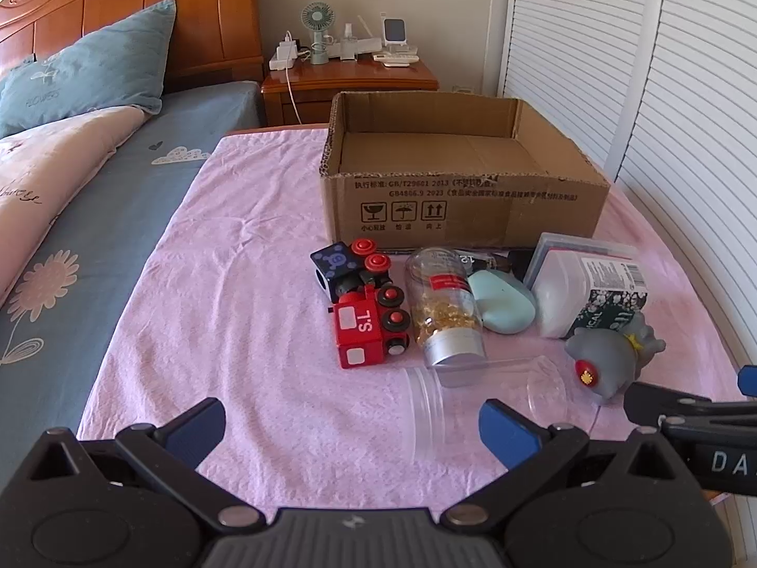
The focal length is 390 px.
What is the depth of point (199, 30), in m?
0.89
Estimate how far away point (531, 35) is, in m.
0.90
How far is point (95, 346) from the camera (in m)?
0.38
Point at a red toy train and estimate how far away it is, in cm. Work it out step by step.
Location: (370, 320)
Edges: (329, 310), (402, 290)
Size in pixels = √((402 - 329)² + (310 - 290)²) = 76 px
Actual size ≈ 5.1 cm
Depth = focal length · actual size / size in pixels = 390 · 5.1 / 76 = 26.2 cm
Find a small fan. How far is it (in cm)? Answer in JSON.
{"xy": [318, 16], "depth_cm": 92.3}
